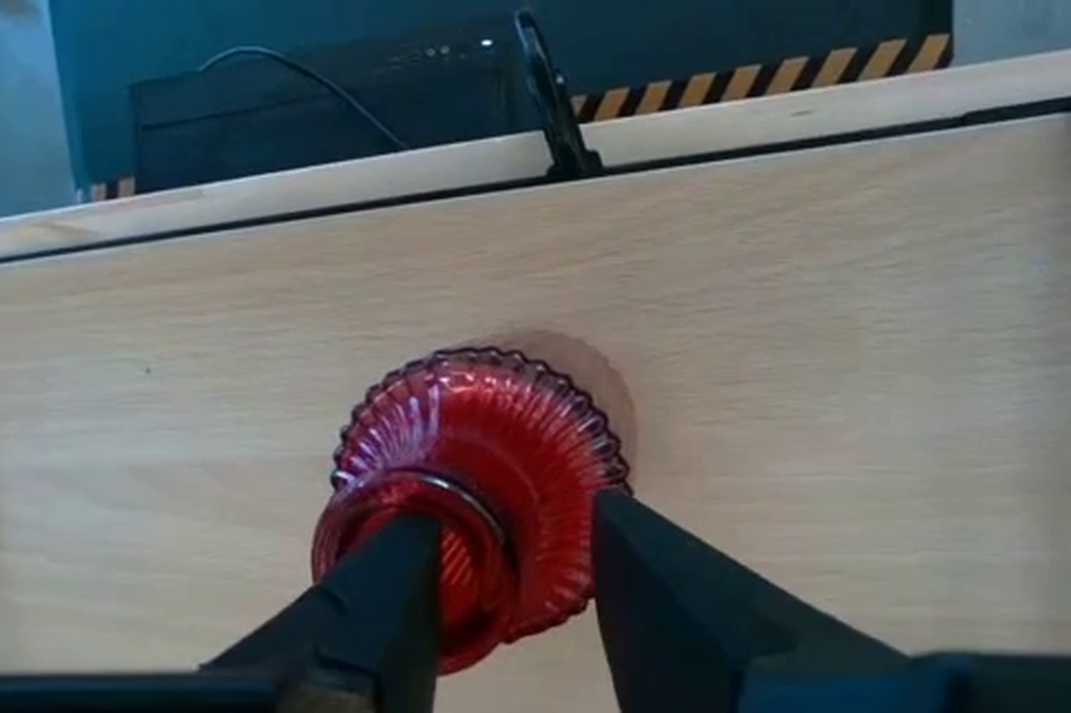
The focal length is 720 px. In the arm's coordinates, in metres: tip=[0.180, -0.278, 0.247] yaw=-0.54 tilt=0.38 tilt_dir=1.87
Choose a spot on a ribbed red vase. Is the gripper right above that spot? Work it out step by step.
Ribbed red vase: pixel (476, 446)
Going straight down, the gripper lands at: (519, 521)
Offset right in the picture: about -0.009 m
Offset up in the picture: about 0.010 m
Picture right, in the arm's axes = (cos(yaw), sin(yaw)) = (cos(-0.54), sin(-0.54)) = (0.858, -0.514)
Picture up, in the arm's axes = (-sin(yaw), cos(yaw)) = (0.514, 0.858)
Move = offset right * picture right + offset up * picture up = -0.009 * (0.858, -0.514) + 0.010 * (0.514, 0.858) = (-0.003, 0.013) m
Goal = tip + move = (0.180, -0.278) + (-0.003, 0.013) = (0.177, -0.265) m
Distance to move = sqrt((-0.003)^2 + 0.013^2) = 0.013 m
Lined up (within 0.02 m)? 0.013 < 0.02, so yes
